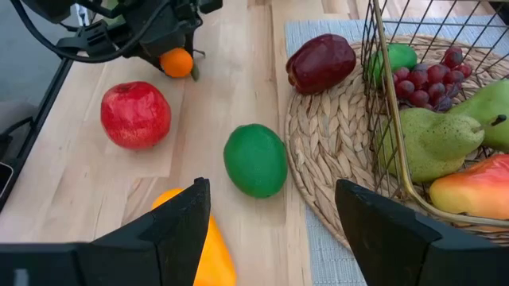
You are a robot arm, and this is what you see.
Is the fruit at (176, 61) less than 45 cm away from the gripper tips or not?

Yes.

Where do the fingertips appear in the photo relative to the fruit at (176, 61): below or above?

Below.

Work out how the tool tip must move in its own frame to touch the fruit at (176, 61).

Left 11.6 cm / up 3.9 cm / forward 27.8 cm.

